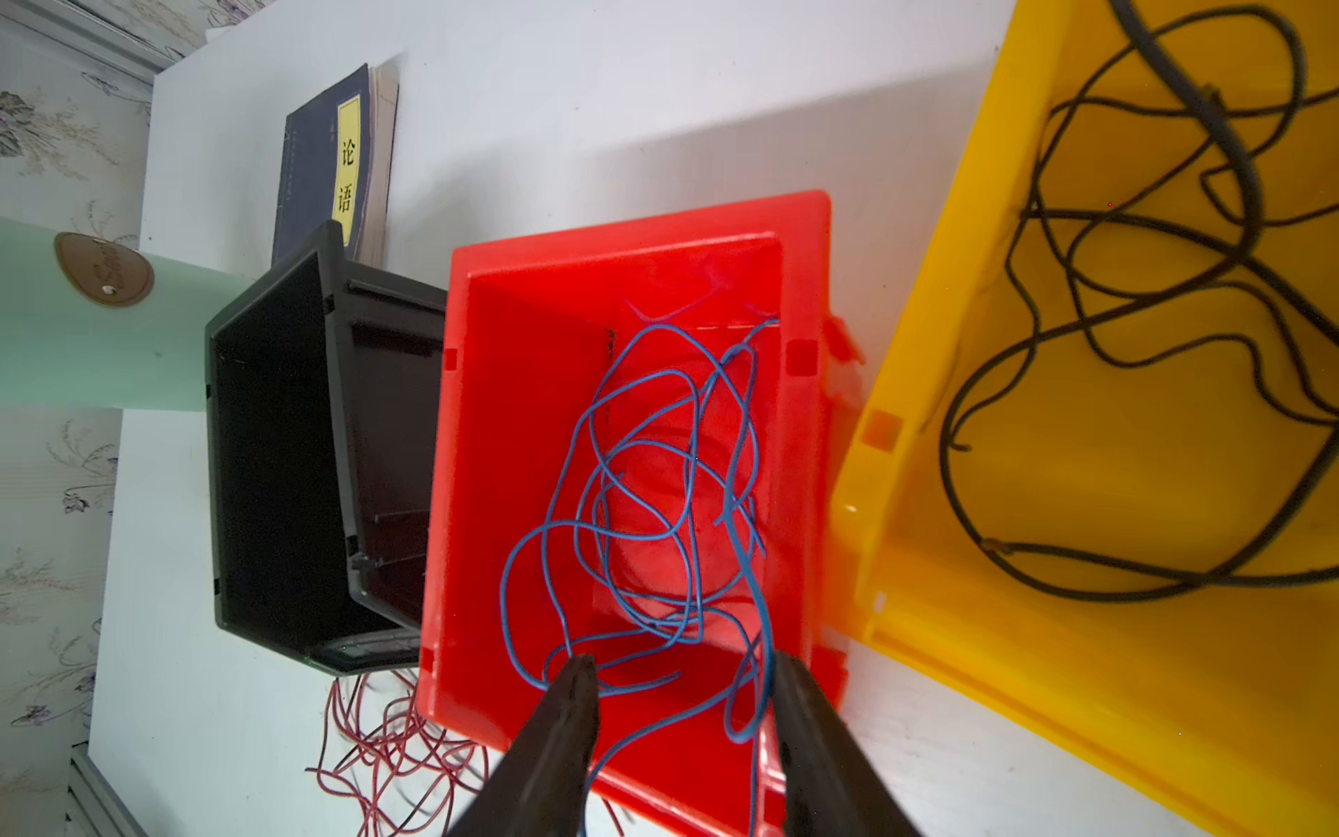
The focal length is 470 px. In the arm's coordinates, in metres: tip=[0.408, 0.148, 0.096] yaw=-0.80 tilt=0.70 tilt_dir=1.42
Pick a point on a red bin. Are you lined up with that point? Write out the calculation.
Red bin: at (501, 405)
Going straight down, the gripper lands at: (785, 579)
Gap right in the image ≈ -0.086 m
Gap up in the image ≈ 0.059 m
Image right, in the arm's axes = (cos(yaw), sin(yaw)) = (cos(-0.80), sin(-0.80)) = (0.697, -0.717)
Image up, in the arm's axes = (-sin(yaw), cos(yaw)) = (0.717, 0.697)
Move = gap right * image right + gap up * image up = -0.086 * (0.697, -0.717) + 0.059 * (0.717, 0.697) = (-0.018, 0.103) m
New position = tip + move = (0.408, 0.148) + (-0.018, 0.103) = (0.390, 0.251) m
Length of the move = sqrt((-0.018)^2 + 0.103^2) = 0.105 m
Lined up (within 0.02 m)? 0.105 >= 0.02, so no
